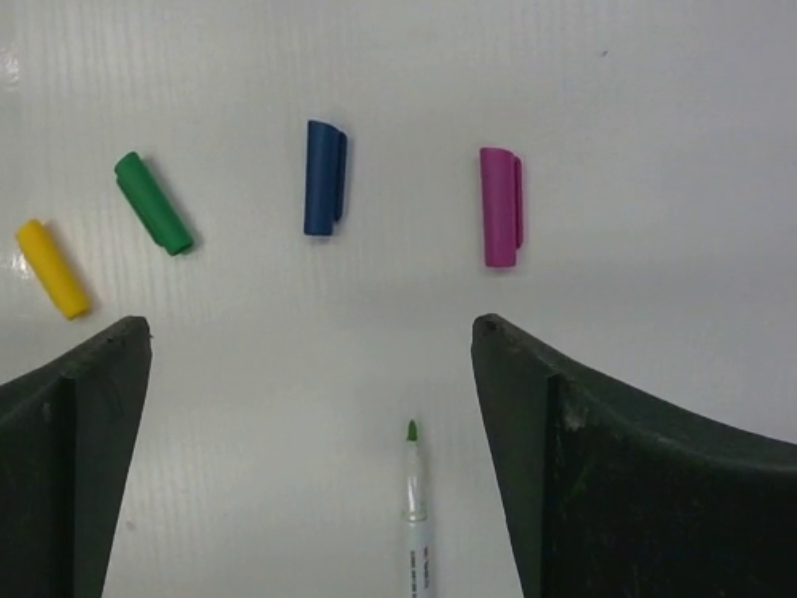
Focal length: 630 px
- Is the yellow cap at (51,267) on the gripper's line, within 5cm?
A) No B) Yes
- A
- how much further forward from the gripper tips to the yellow cap at (51,267)
A) 29cm B) 7cm C) 18cm D) 11cm
- B
- Fingertips: closer than 29cm to the green-tipped pen at (414,525)?
A) Yes B) No
- A
